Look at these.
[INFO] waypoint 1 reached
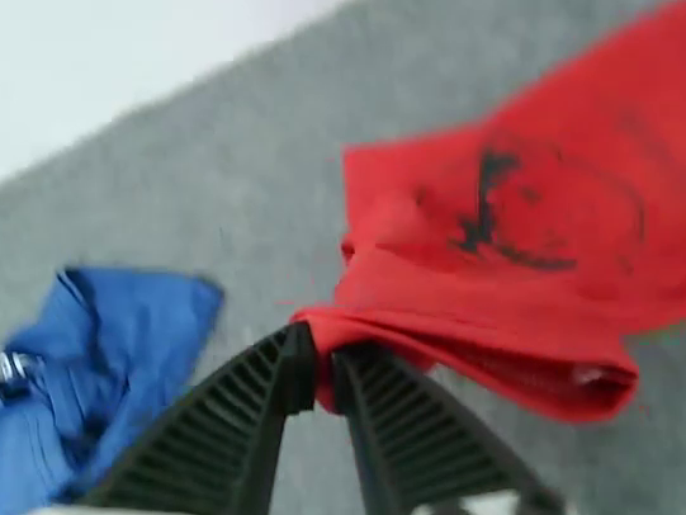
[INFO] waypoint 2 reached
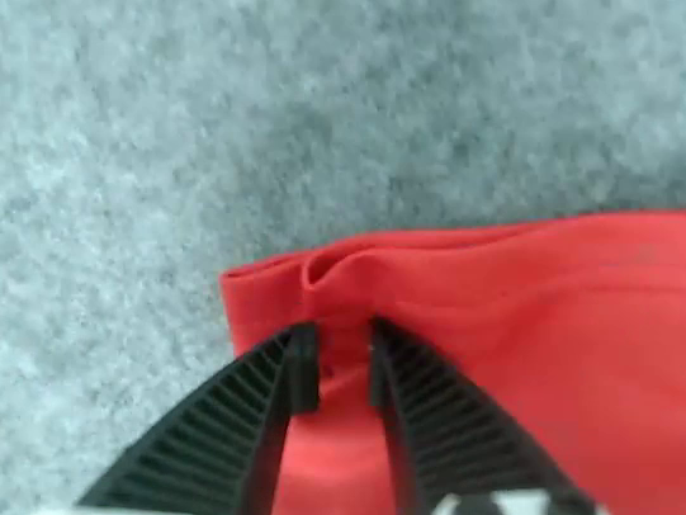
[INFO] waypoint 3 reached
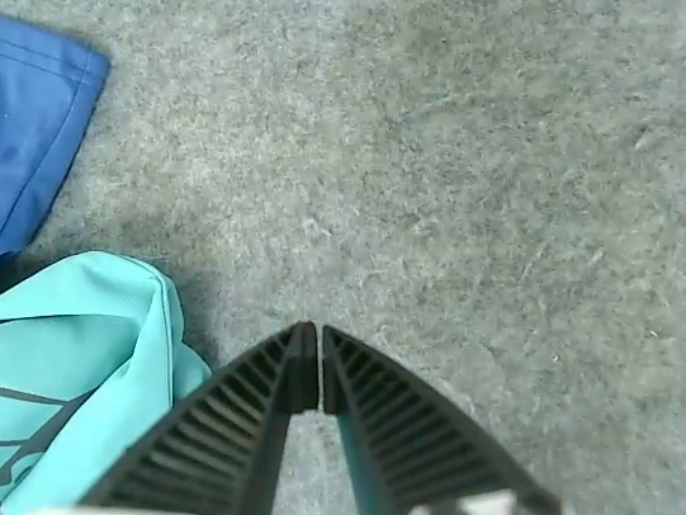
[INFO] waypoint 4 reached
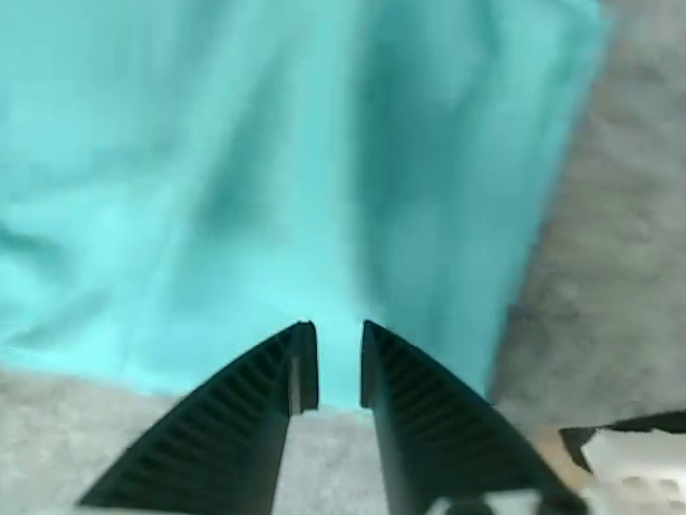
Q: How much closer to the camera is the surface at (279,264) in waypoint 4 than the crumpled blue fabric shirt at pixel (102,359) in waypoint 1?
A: 23.6 cm.
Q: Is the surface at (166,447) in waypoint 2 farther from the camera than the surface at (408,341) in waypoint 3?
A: No.
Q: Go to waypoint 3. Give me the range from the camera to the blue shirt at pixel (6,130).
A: 27.1 cm.
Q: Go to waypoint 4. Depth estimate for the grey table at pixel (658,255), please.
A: 15.1 cm.
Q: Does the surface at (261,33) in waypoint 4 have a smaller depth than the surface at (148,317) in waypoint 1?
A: Yes.
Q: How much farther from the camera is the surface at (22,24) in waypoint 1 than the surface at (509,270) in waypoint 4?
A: 22.3 cm.
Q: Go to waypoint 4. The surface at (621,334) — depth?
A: 16.0 cm.
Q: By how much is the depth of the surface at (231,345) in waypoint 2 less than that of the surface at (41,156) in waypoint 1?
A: 34.9 cm.
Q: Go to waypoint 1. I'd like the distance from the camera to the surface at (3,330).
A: 42.8 cm.
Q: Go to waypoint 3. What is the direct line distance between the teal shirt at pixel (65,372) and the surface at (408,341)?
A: 14.9 cm.
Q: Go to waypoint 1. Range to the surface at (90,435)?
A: 35.6 cm.
